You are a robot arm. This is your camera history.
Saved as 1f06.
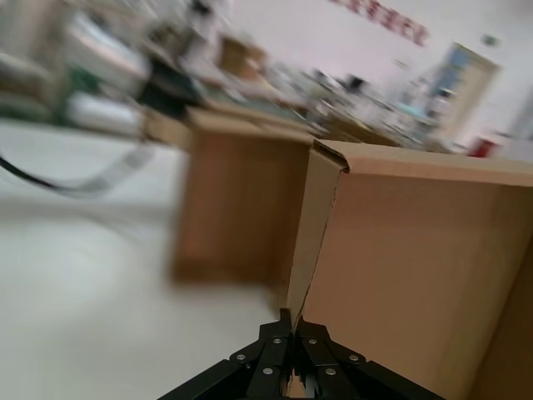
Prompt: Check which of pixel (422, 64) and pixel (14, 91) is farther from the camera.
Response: pixel (422, 64)

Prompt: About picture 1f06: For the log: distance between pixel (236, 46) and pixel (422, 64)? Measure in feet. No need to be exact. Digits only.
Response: 12

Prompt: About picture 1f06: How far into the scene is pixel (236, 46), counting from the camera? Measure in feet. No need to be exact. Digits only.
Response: 8

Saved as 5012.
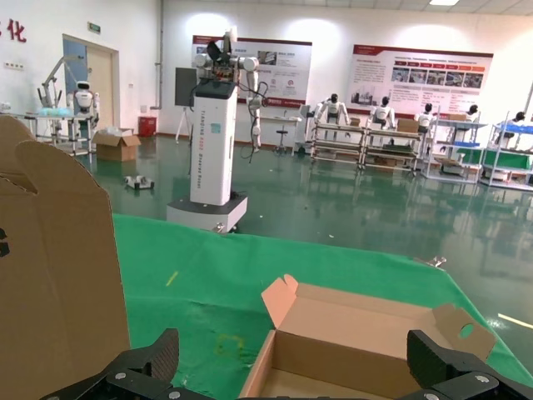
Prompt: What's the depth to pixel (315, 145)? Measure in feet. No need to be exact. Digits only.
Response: 21

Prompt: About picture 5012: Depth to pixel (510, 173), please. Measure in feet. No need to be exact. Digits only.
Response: 18

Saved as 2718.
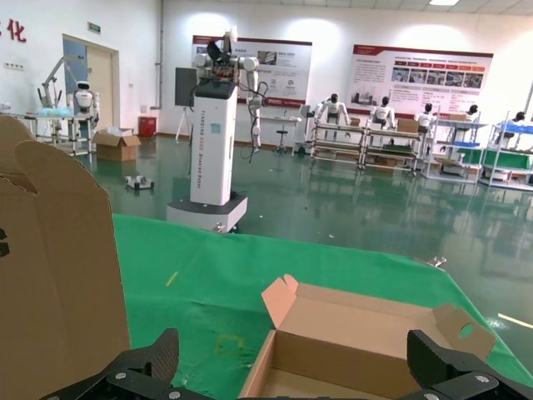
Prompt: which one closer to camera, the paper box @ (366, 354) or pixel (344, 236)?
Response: paper box @ (366, 354)

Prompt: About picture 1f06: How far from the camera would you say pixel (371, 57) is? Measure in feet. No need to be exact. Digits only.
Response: 15

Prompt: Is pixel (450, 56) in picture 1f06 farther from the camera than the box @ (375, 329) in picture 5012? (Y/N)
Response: Y

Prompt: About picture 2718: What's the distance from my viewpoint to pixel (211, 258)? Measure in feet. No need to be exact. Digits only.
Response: 2

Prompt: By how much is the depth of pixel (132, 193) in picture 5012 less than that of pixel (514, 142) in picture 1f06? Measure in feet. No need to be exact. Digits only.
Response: 8

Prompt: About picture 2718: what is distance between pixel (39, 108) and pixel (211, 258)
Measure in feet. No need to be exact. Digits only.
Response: 17

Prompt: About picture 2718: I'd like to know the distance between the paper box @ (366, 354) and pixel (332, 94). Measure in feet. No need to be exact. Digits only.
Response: 21

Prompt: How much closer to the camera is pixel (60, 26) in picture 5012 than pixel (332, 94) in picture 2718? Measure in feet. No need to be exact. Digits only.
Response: 5

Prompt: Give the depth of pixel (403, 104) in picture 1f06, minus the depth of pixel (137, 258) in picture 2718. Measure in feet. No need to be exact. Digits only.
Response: 15

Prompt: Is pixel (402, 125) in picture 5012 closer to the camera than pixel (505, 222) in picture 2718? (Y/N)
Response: N

